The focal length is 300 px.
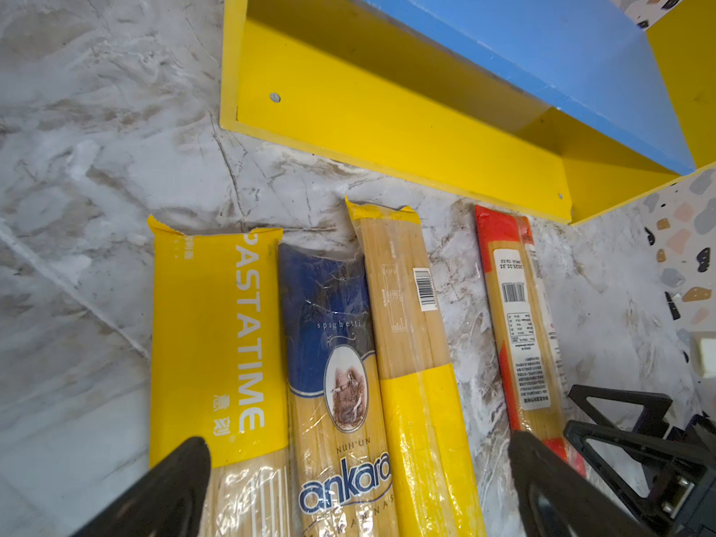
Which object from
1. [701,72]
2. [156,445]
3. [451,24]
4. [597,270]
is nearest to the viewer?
[156,445]

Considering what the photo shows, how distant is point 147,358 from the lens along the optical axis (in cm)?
19.6

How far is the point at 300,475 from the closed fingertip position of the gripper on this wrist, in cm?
12.5

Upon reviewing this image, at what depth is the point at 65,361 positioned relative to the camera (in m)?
0.18

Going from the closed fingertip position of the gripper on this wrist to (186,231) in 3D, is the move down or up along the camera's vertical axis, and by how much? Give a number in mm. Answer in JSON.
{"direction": "up", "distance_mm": 80}

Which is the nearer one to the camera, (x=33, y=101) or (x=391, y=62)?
(x=33, y=101)

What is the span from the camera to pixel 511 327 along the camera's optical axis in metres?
0.32

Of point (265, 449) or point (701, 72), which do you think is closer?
point (265, 449)

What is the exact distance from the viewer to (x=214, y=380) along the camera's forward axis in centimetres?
18.5

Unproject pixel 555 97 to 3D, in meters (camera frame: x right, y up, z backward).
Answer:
(0.158, 0.127, -0.244)

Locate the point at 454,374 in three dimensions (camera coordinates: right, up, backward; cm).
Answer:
(8.8, -9.1, -26.9)

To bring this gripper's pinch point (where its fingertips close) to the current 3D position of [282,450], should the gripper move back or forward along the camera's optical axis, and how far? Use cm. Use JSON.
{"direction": "forward", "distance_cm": 10.0}

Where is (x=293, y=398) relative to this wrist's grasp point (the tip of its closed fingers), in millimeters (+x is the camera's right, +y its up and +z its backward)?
(-43, -26, -108)

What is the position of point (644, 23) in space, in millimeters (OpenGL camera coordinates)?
(520, 413, -561)

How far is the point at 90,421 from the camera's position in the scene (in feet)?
0.57

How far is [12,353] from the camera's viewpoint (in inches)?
6.71

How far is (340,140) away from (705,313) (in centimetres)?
74.8

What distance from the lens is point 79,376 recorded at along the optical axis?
0.18 meters

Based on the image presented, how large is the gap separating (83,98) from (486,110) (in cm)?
43.9

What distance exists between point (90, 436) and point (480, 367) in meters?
0.32

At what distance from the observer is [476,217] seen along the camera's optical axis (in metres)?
0.36

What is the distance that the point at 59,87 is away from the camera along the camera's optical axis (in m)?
0.22

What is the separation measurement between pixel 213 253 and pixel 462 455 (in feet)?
0.81

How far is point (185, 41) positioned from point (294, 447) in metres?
0.32

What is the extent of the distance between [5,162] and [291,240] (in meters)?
0.18

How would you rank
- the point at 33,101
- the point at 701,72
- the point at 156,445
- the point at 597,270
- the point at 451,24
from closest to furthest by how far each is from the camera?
the point at 156,445
the point at 451,24
the point at 33,101
the point at 701,72
the point at 597,270
